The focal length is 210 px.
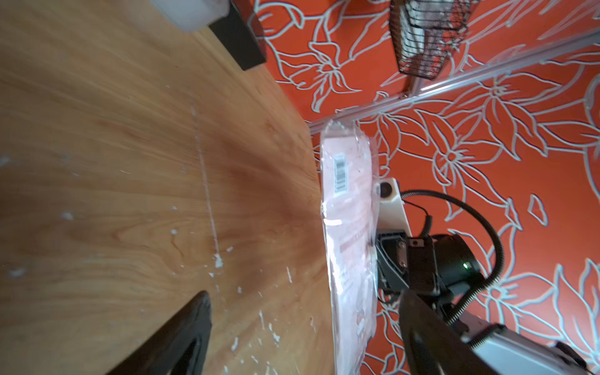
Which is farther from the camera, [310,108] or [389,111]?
[389,111]

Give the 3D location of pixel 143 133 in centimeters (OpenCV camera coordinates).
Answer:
(-12.5, -3.5, 16.4)

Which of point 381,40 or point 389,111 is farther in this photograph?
point 389,111

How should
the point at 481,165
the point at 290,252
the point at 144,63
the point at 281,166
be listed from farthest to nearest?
the point at 481,165, the point at 281,166, the point at 290,252, the point at 144,63

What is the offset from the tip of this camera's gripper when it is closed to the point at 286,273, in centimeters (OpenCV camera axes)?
(-2.8, 9.1, 24.9)

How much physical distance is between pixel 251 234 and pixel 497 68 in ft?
3.059

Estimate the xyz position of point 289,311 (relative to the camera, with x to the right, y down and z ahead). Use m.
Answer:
(-0.022, 0.189, 0.328)

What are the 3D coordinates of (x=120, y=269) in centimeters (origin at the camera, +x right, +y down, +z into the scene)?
(-11.4, 5.1, 13.0)

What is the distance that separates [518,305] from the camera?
597 millimetres

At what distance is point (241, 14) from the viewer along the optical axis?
0.922ft

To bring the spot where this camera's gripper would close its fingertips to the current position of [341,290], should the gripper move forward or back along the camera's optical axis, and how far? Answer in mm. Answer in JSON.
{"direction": "forward", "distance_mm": 66}

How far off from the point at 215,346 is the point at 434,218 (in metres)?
0.731

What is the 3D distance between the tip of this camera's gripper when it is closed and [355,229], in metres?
0.091

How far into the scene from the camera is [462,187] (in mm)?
692

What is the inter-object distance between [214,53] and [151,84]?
137 millimetres

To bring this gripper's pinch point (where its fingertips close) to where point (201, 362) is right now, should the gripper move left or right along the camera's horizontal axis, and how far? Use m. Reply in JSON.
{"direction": "left", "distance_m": 0.043}

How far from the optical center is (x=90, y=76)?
0.138 metres

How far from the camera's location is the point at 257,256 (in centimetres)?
27.6

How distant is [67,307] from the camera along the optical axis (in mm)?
105

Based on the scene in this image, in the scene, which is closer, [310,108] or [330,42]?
[330,42]

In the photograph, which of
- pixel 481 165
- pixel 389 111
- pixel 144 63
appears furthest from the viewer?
pixel 389 111

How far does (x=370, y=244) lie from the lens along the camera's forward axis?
197mm

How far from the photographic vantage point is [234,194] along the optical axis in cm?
25.8

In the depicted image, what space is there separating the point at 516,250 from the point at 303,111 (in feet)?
2.534

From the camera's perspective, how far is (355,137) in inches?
6.68

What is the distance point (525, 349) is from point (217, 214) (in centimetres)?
40.7

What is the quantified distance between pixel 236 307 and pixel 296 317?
16.6 cm
